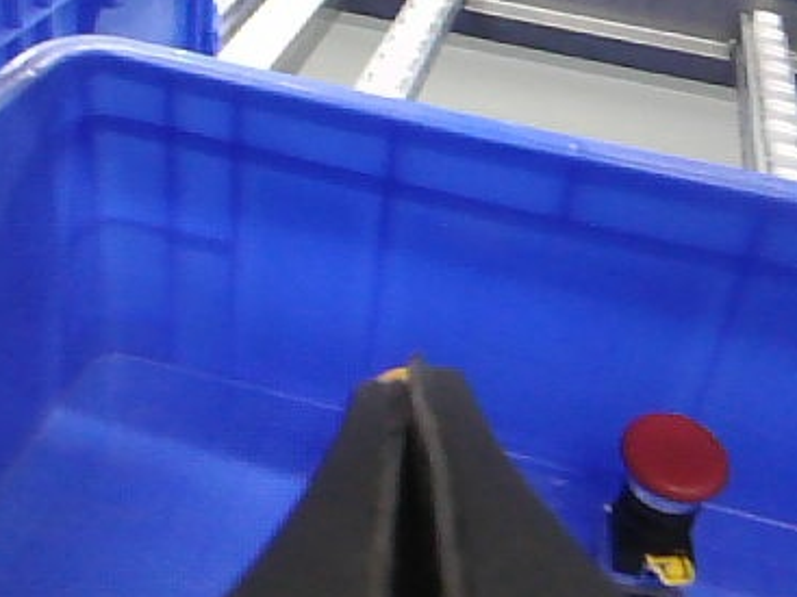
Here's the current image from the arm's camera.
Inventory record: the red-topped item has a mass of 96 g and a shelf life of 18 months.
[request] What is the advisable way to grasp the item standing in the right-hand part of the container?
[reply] Grip its sides gently, keeping it upright.
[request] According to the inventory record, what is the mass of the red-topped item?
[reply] 96 g
[request] will need to grip the red button at [672, 461], how wide is it
[reply] 3.7 centimetres
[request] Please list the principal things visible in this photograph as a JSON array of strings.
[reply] ["blue plastic bin", "dark gripper fingers", "red-topped object with a dark body and a yellow patch", "metal bars", "part of another blue plastic item"]
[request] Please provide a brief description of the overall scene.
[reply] A dark two-fingered gripper reaches into a blue plastic bin that is mostly empty. An object with a round red top and a dark body stands on the right, and a small orange item is partly visible behind the gripper tips. Metal bars and a pale surface can be seen beyond the rim of the bin.
[request] The box at [246, 92] is how far from the camera?
[reply] 40.2 centimetres
